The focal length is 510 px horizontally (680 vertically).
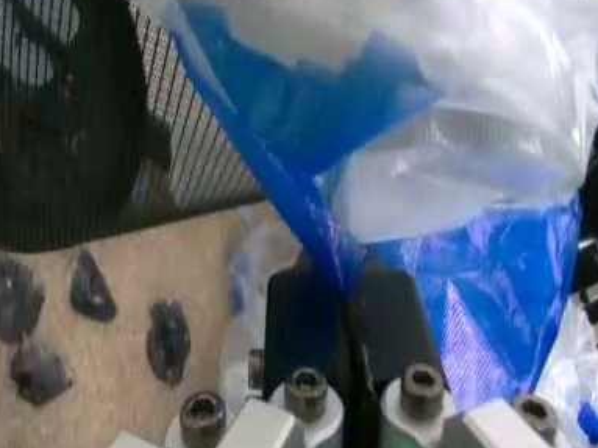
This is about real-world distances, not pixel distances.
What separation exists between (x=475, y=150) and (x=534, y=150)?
0.62 inches

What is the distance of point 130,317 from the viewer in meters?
0.538

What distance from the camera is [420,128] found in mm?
114

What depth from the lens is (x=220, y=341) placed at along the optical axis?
0.655 m

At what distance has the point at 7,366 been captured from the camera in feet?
1.327

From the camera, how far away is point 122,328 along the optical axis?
0.524 m

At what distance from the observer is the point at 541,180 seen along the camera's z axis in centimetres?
12.7

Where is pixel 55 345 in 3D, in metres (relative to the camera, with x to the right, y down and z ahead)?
(-0.220, 0.083, 0.448)

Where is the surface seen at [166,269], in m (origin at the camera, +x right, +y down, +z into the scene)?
(-0.162, 0.043, 0.618)

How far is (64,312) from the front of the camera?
0.469 metres

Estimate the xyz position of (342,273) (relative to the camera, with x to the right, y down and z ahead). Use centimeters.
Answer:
(1.0, 0.9, 11.7)

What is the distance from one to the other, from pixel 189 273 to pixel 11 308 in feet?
0.827

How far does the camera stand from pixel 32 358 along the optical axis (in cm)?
42.5

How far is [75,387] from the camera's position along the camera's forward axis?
1.477ft

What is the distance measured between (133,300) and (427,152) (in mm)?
491

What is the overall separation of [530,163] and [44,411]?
0.421 meters
